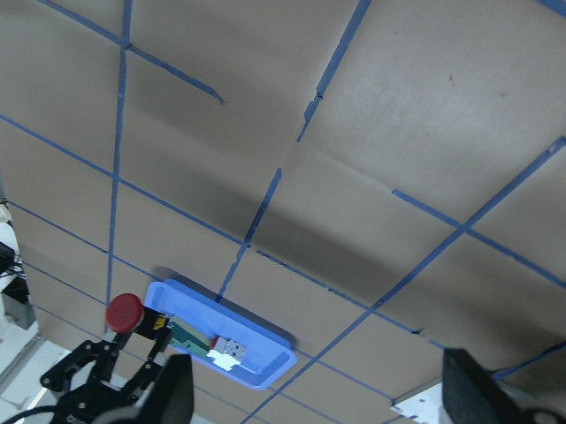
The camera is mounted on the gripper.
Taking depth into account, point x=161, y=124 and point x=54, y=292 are 30in apart.
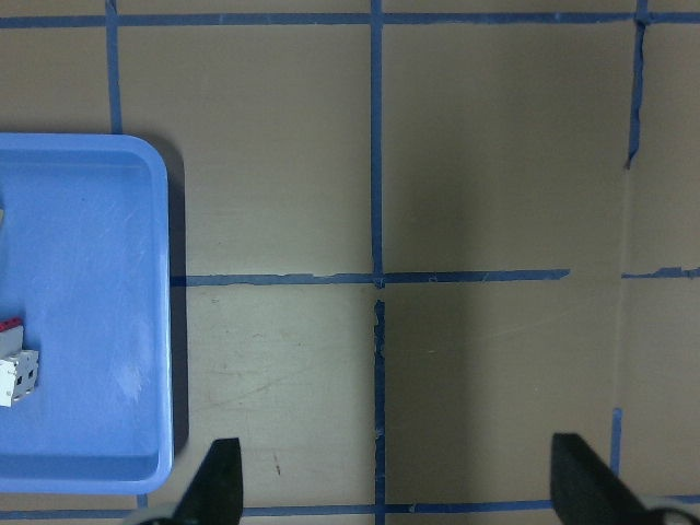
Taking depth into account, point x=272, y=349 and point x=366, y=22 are 13in apart.
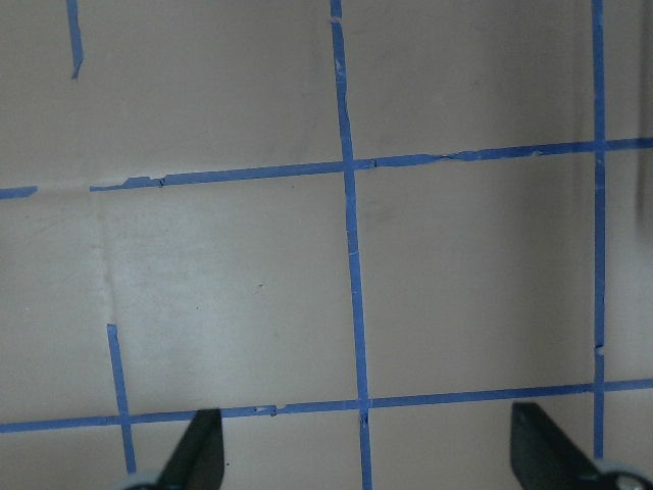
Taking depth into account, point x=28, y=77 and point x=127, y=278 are 8in apart.
